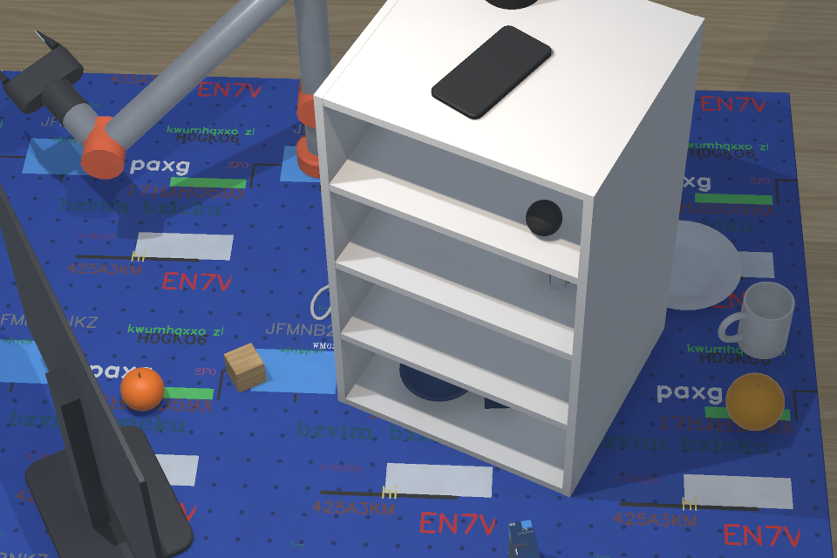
**What is the Euclidean distance between the ball at (544, 217) and the monitor at (102, 462)? Measure in centimetres. Just the number.**
63

**How far does the mug at (762, 321) lie from the point of view of this shot? Measure in centimetres. Just the number.**
263

**When you look at this picture and think about how far things are from the camera, which would you say is nearer, pixel (694, 285) or the monitor at (102, 462)?**
monitor at (102, 462)

**If you measured straight from the phone at (491, 71) to the mug at (762, 321) with a ruler, what would you get? Measure in centimetres. Just the number.**
64

**From the camera's point of view, which is nearer: pixel (109, 153) or the ball at (544, 217)?**
ball at (544, 217)

**Which of these two is further from the camera: the phone at (491, 71), pixel (315, 297)?**
pixel (315, 297)

